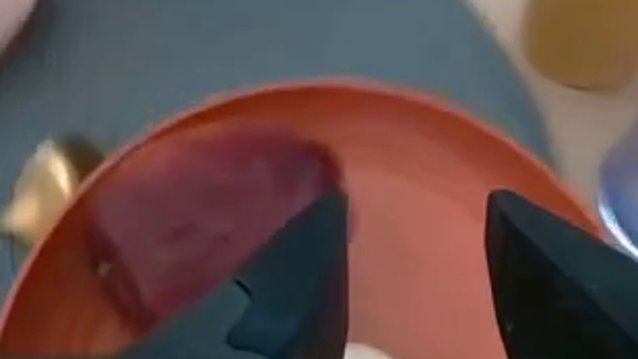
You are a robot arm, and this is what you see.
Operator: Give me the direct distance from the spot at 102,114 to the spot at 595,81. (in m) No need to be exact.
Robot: 0.20
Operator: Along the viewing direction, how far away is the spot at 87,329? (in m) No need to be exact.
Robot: 0.22
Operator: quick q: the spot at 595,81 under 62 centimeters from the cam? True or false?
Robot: true
